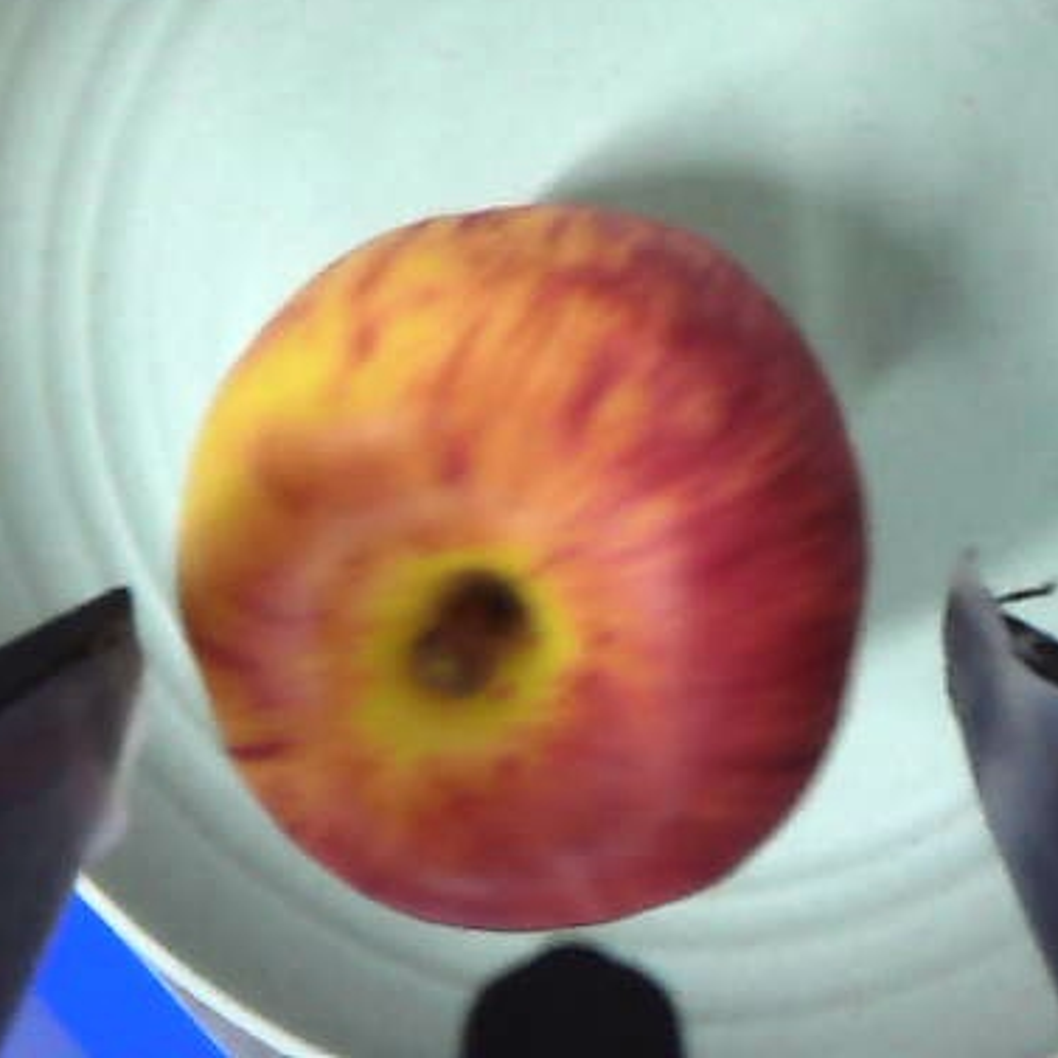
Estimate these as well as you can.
How wide is the apple @ (526,571) where the fingers would close on it? (Unit: inches) -> Roughly 2.5 inches
Of the plate @ (759,51) and the apple @ (526,571), which one is farther from the camera? -> The plate
